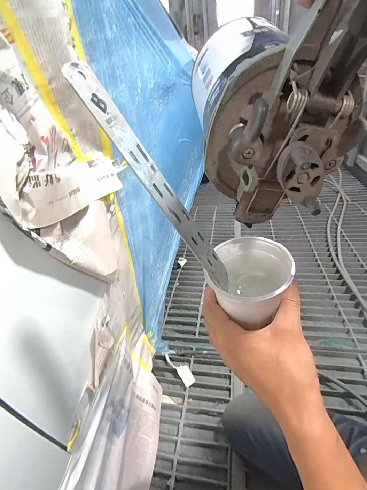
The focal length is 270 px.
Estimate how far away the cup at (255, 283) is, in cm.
27.9
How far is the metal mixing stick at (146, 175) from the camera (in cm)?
23.7
